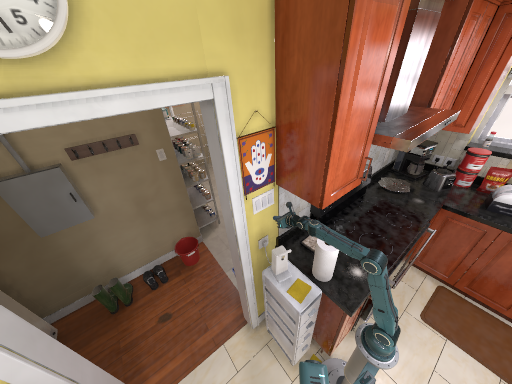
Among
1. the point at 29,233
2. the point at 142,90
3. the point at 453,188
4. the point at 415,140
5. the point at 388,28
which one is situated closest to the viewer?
the point at 142,90

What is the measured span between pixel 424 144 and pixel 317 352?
2171mm

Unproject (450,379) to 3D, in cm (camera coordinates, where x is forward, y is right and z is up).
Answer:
(143.2, 144.9, -139.7)

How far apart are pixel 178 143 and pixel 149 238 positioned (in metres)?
1.230

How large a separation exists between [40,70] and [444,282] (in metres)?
3.173

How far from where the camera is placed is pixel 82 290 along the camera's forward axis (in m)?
2.010

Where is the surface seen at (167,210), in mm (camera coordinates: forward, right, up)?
(2225, -1024, -214)

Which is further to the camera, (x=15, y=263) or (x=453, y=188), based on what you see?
(x=453, y=188)

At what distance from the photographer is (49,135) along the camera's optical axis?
141.3 centimetres

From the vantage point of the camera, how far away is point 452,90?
1.447 m

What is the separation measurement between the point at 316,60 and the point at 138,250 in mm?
2465

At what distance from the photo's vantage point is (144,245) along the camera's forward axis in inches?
87.73

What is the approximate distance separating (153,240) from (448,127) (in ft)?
10.444

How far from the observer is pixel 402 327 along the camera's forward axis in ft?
5.653

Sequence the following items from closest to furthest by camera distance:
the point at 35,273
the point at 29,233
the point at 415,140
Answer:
the point at 415,140, the point at 29,233, the point at 35,273

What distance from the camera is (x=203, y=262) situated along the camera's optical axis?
2437 mm

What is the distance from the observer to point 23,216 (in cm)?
142.6

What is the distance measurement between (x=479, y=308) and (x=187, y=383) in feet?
8.799

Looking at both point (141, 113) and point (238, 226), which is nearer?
point (238, 226)

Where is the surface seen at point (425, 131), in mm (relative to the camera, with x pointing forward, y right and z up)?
(919, 810, 289)

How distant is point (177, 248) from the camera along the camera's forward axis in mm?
2380

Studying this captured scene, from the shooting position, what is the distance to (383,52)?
70.1 centimetres

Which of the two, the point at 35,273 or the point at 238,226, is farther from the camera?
the point at 35,273
